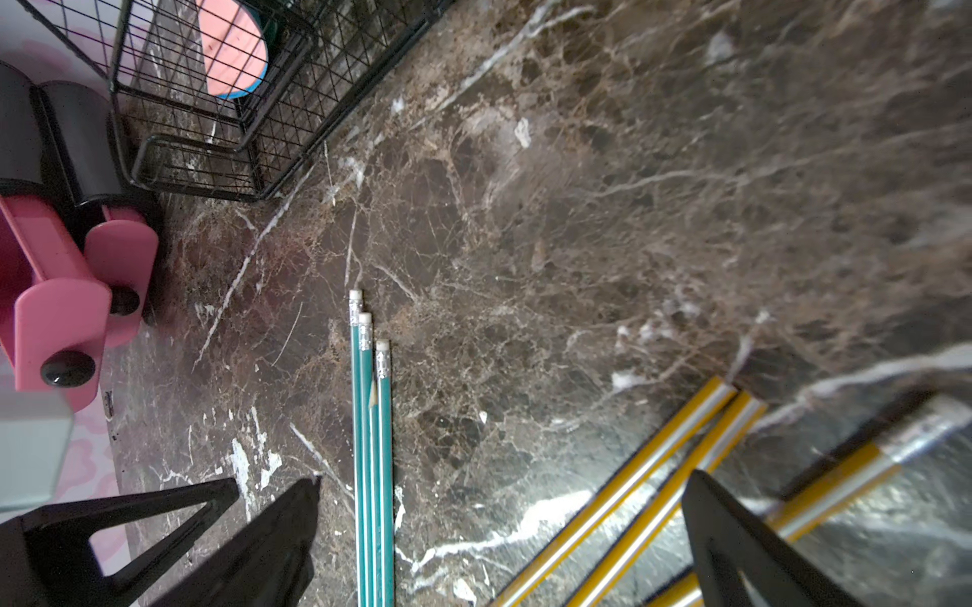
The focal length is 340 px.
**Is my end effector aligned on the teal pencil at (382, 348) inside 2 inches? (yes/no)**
no

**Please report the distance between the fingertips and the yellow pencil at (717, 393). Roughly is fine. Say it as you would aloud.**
three inches

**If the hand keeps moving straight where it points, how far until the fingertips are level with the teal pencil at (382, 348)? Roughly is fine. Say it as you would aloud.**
four inches

